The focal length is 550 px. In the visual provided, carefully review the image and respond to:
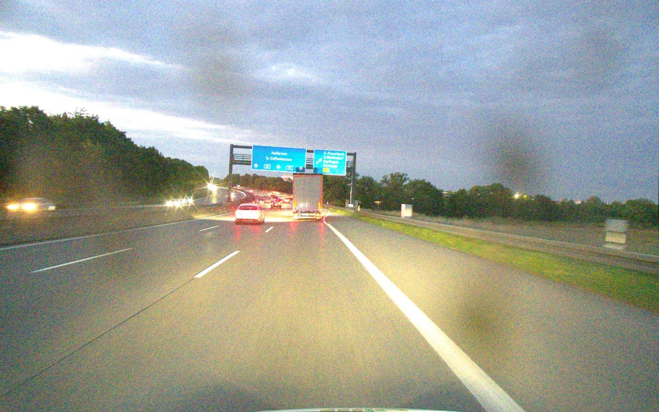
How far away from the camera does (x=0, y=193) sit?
216 ft

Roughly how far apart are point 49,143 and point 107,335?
80927mm

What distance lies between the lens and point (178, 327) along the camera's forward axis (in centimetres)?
682

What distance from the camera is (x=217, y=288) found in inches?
394

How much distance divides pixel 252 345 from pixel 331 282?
5.00 meters

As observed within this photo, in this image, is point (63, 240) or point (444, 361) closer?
point (444, 361)

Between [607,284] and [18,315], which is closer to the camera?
[18,315]

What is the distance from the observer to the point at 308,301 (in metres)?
8.90

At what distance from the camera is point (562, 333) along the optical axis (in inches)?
266

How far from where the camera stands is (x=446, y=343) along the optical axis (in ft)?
20.4

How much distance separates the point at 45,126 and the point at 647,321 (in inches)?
3171

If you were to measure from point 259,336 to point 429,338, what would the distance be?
196 centimetres

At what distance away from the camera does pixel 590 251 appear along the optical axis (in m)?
11.6

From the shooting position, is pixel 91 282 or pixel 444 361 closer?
pixel 444 361

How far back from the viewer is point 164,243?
20.6m

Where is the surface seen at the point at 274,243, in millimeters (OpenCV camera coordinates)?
(-2379, 1526, 21699)

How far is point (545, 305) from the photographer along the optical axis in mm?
8698

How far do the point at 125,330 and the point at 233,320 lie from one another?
1.34 metres

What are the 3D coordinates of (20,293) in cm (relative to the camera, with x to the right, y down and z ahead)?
(-520, 143, 915)

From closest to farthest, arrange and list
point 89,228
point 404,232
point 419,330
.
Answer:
1. point 419,330
2. point 89,228
3. point 404,232

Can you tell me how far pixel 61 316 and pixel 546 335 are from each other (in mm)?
6245

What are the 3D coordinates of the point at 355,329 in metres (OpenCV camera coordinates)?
(0.25, 1.51, 6.93)

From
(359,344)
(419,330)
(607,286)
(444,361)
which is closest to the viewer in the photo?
(444,361)
